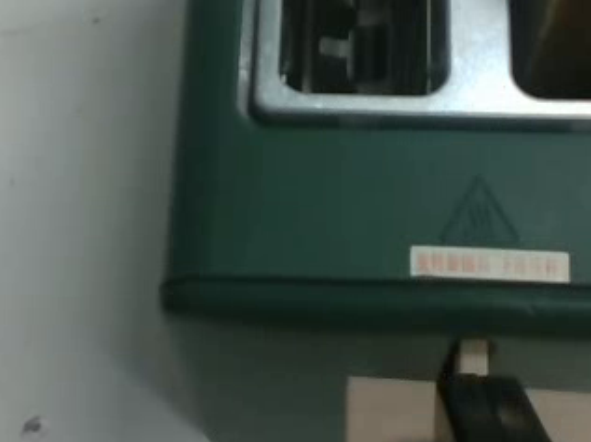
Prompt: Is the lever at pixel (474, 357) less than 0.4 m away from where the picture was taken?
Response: Yes.

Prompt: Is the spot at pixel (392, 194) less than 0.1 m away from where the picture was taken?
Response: No.

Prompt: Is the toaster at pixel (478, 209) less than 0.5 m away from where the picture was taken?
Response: Yes.

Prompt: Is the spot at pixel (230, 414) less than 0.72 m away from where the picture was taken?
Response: Yes.

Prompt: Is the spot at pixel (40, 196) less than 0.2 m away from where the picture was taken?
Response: No.

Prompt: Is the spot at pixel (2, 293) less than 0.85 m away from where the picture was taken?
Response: Yes.

